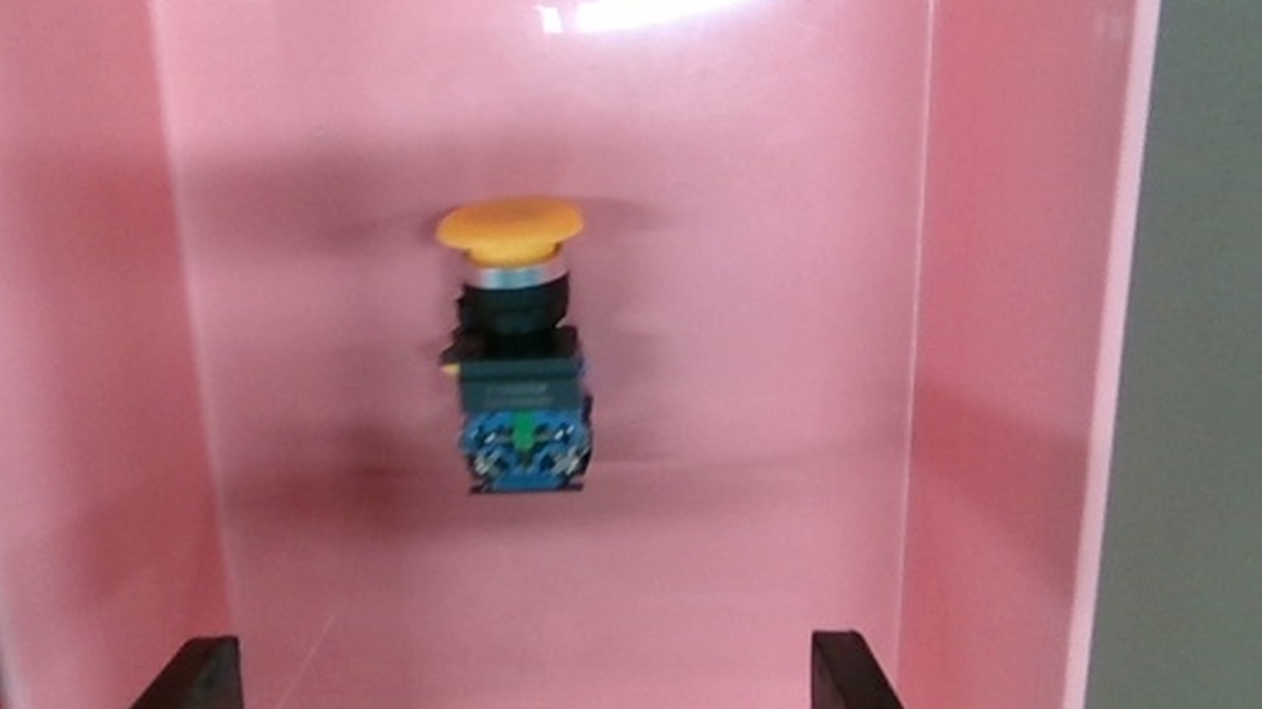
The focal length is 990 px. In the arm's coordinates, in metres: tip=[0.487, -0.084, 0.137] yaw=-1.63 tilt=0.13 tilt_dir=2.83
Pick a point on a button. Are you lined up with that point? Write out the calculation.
Button: pixel (515, 346)
Where the gripper would land: (561, 417)
Error right in the picture ≈ -0.012 m
Error up in the picture ≈ 0.019 m
Picture right, in the arm's axes = (cos(yaw), sin(yaw)) = (cos(-1.63), sin(-1.63)) = (-0.059, -0.998)
Picture up, in the arm's axes = (-sin(yaw), cos(yaw)) = (0.998, -0.059)
Move = error right × picture right + error up × picture up = -0.012 × (-0.059, -0.998) + 0.019 × (0.998, -0.059) = (0.020, 0.011) m
Goal = tip + move = (0.487, -0.084) + (0.020, 0.011) = (0.507, -0.073) m
Distance to move = √(0.020² + 0.011²) = 0.023 m
Lined up (within 0.02 m)? 0.023 ≥ 0.02, so no
